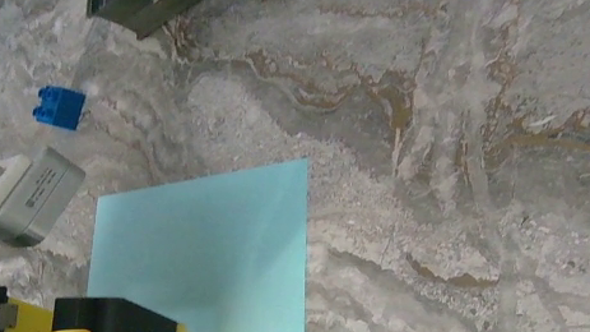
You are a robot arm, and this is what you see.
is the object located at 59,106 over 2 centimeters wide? yes
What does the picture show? A sheet of light blue paper, a small blue toy brick and a grey-and-white object lie on a marbled grey and brown surface, with parts of other items at the edges.
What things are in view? Light blue paper, blue toy brick, grey-and-white object, dark green object, black and yellow gripper parts
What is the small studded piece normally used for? It is a toy brick used for building things by snapping it together with others.
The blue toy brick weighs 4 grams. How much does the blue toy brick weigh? 4 grams
